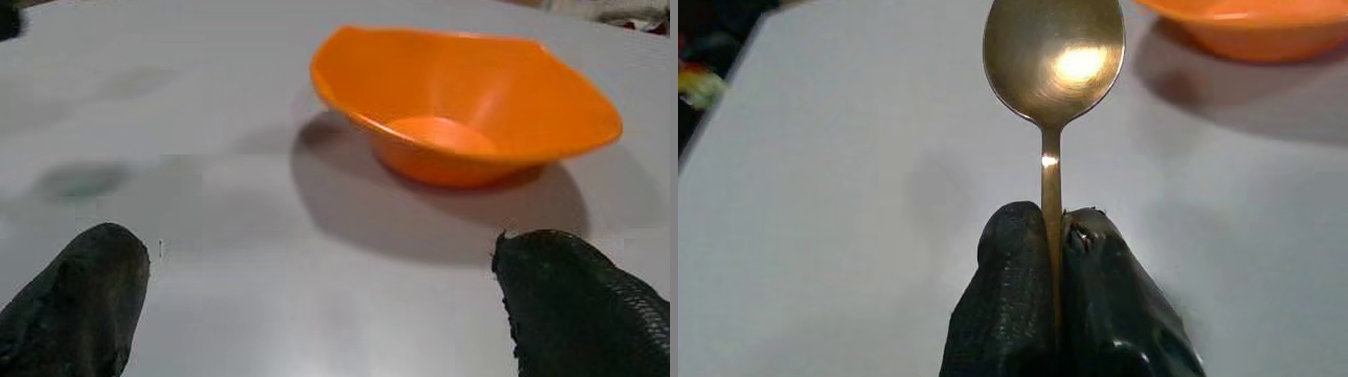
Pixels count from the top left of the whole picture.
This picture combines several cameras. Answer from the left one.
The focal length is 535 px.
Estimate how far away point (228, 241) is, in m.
0.287
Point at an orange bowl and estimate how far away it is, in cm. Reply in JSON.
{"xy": [466, 98], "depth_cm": 37.8}
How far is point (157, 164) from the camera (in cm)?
34.5
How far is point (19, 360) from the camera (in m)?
0.060
